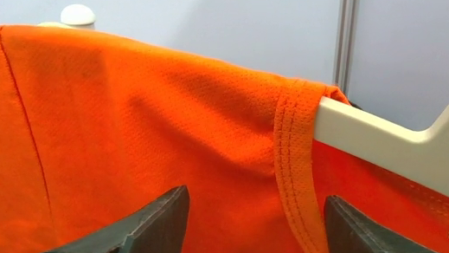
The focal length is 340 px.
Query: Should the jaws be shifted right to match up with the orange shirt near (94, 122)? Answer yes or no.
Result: No
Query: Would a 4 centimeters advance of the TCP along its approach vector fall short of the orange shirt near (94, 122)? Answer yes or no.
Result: No
